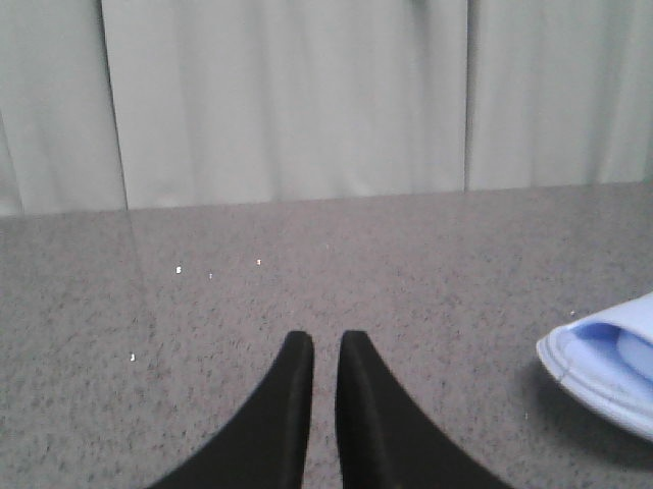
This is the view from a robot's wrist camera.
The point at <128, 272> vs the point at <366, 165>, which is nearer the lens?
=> the point at <128, 272>
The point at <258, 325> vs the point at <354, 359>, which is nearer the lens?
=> the point at <354, 359>
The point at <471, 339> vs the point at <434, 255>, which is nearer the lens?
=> the point at <471, 339>
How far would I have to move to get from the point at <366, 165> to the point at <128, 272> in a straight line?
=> about 318 mm
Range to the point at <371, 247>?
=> about 497 mm
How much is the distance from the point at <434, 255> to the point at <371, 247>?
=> about 61 mm
